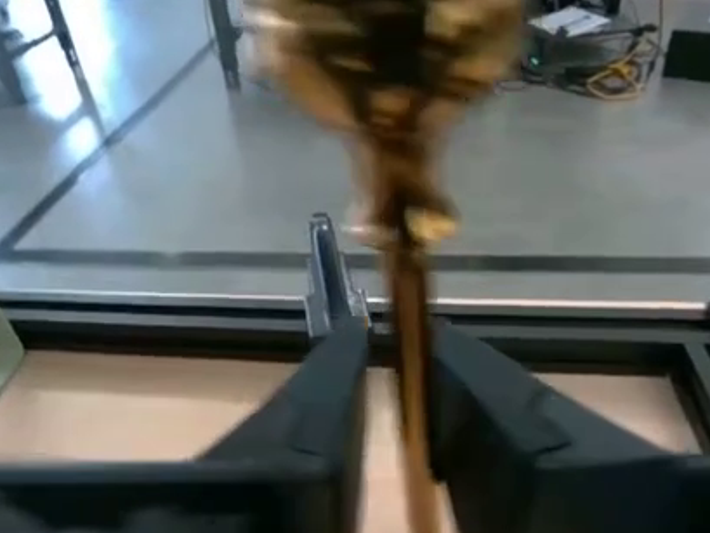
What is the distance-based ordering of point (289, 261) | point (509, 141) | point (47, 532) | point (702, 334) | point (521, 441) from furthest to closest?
point (509, 141) → point (289, 261) → point (702, 334) → point (521, 441) → point (47, 532)

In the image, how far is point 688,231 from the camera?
1638mm

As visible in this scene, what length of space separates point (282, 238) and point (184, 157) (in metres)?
0.77

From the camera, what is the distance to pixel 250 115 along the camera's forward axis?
2526 mm

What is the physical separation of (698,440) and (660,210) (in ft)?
5.75

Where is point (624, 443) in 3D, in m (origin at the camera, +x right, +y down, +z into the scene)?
(0.030, 0.019, 0.062)

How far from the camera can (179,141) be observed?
2.39 metres

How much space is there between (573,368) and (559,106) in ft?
7.81

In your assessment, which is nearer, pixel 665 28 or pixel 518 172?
pixel 518 172

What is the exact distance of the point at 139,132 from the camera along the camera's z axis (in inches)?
97.79

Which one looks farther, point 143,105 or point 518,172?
point 143,105

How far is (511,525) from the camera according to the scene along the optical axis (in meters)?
0.07

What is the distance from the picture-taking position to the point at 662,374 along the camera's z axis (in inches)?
8.92

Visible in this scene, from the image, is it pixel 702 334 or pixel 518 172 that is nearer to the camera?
pixel 702 334

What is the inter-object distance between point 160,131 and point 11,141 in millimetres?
705

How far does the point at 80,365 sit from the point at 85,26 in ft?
12.86

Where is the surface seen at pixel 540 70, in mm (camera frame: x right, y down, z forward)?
(888, -940, 2670)

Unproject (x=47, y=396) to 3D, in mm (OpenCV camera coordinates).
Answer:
(-132, 56, 240)

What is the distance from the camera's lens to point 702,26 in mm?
2399

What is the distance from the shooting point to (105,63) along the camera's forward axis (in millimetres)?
3196

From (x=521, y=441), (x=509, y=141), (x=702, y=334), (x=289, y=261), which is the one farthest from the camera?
(x=509, y=141)

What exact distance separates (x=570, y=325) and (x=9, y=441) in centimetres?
23.2

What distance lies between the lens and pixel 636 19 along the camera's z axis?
277.7 centimetres
